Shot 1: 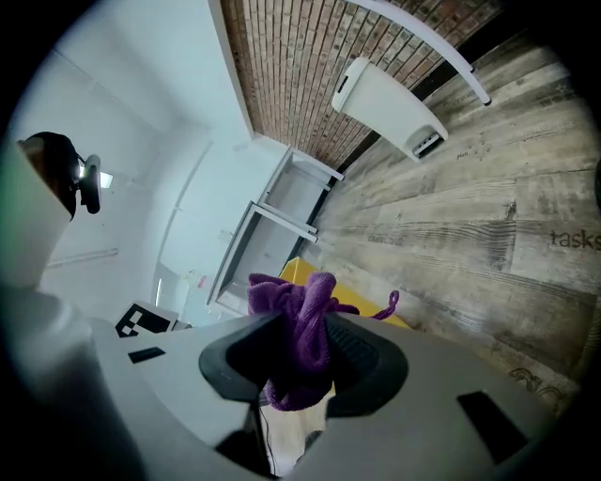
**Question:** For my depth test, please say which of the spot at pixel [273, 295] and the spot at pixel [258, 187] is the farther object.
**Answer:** The spot at pixel [258, 187].

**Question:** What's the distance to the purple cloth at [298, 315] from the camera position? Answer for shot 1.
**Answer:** About 98 millimetres.

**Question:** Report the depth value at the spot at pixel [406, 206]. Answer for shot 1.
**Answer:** About 427 millimetres.

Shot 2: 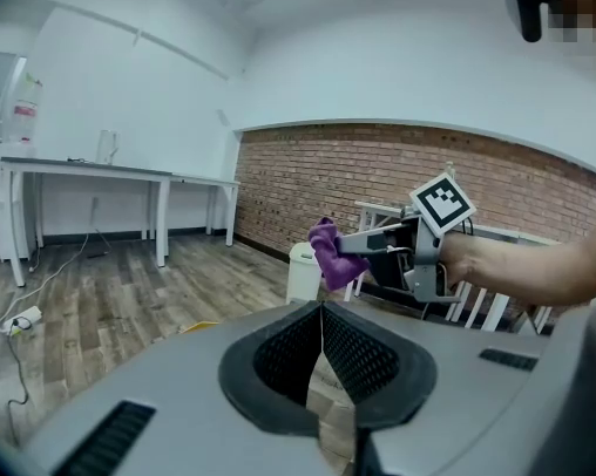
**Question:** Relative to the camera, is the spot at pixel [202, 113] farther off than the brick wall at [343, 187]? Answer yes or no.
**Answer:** Yes.

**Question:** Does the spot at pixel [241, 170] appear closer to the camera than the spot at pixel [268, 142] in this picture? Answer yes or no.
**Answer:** No.

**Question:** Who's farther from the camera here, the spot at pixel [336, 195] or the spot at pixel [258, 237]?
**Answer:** The spot at pixel [258, 237].

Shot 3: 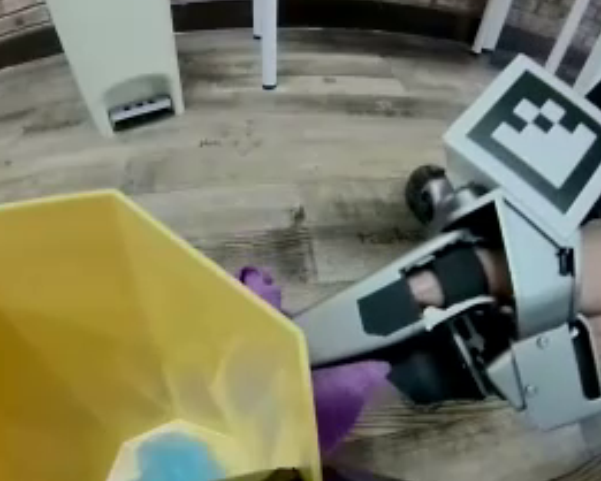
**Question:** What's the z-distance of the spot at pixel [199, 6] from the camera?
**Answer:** About 981 millimetres.

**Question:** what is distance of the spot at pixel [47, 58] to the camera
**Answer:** About 958 millimetres.

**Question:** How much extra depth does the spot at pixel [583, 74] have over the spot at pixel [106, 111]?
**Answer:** About 114 millimetres.

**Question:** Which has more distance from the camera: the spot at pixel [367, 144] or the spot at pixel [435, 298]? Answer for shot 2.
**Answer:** The spot at pixel [367, 144].

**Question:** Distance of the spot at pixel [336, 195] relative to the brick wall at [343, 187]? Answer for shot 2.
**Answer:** About 97 millimetres.

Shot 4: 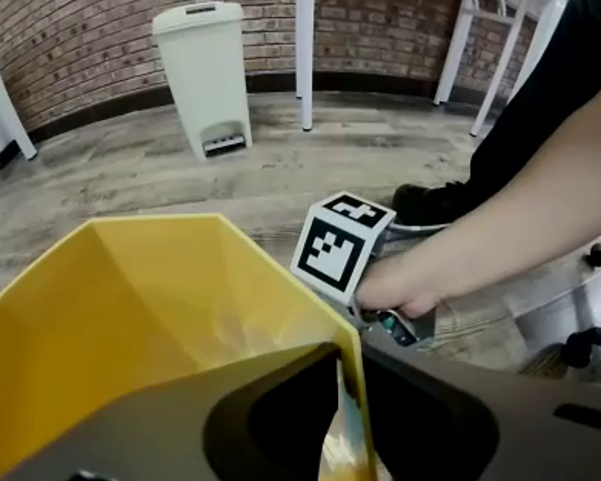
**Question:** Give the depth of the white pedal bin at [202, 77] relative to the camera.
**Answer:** About 485 millimetres.

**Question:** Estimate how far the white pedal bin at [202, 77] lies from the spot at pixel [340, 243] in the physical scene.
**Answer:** About 569 millimetres.

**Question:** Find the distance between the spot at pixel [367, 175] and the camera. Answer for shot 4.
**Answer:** About 599 millimetres.

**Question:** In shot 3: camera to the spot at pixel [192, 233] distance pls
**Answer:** About 491 millimetres.

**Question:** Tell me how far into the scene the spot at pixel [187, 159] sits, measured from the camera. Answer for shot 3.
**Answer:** About 599 millimetres.

